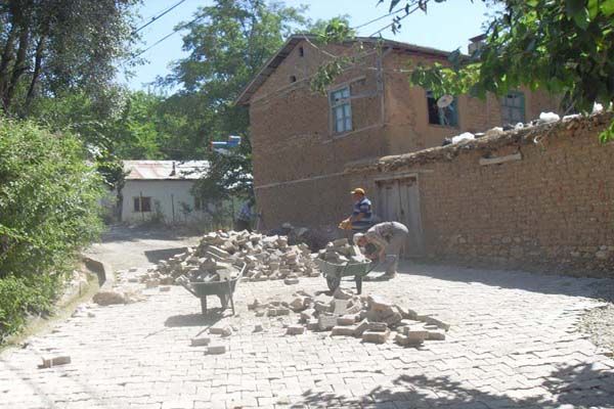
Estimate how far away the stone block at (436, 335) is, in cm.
641.0
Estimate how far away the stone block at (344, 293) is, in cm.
826.6
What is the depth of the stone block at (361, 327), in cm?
678.3
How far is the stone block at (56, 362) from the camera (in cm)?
599.6
